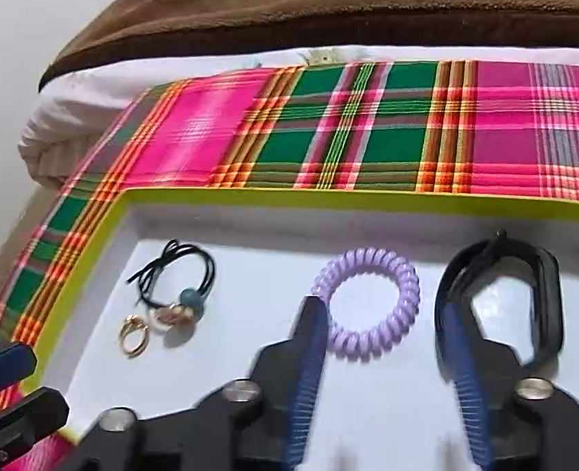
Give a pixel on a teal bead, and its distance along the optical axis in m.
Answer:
[192,301], 0.218 m

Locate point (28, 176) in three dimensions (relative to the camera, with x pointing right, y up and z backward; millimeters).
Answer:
(-968, 185, -1318)

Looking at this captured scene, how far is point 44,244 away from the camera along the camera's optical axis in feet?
1.065

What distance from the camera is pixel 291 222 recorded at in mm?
225

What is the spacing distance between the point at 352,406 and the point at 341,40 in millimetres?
393

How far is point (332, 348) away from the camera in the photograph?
18.5cm

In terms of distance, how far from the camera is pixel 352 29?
42.1 cm

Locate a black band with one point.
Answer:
[524,293]

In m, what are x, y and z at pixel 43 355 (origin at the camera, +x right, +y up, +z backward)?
(-0.150, -0.071, -0.214)

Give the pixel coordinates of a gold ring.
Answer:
(134, 336)

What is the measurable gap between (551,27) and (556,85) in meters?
0.148

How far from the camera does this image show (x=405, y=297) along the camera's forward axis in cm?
18.1

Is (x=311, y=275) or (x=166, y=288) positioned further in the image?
(x=166, y=288)

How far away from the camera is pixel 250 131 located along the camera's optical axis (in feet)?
1.025

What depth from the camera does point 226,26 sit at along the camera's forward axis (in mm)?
502

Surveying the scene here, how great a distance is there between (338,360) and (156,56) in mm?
550

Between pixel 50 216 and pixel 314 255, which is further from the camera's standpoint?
pixel 50 216

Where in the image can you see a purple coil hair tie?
(370, 303)

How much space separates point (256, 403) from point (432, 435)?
0.103 meters

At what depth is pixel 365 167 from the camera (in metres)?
0.249

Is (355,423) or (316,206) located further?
(316,206)
